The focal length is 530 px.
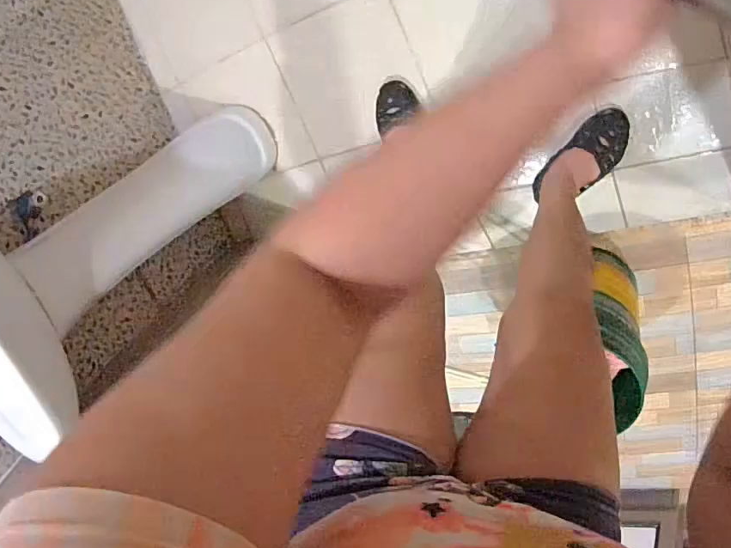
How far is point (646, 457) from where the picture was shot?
1354 millimetres

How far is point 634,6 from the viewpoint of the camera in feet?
0.816

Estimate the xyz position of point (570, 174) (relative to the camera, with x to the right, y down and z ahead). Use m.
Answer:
(0.368, -0.177, 0.885)

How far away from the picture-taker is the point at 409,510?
23.8 cm

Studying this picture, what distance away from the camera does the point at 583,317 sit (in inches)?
22.64

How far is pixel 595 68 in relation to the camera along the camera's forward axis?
25.8cm

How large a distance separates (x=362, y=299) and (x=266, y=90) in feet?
3.278

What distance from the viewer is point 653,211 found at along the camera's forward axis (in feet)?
3.100

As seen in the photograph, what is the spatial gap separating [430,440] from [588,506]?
6.78 inches

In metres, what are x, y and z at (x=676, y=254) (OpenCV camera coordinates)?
(0.664, -0.033, 0.989)

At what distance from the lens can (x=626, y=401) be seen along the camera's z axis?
882 mm

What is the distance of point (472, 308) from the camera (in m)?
1.331

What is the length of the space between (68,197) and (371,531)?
1098 millimetres

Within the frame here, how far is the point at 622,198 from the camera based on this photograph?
0.947 meters

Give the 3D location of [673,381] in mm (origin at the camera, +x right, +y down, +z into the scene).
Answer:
(804, 296, 1202)

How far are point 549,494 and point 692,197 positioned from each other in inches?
28.81
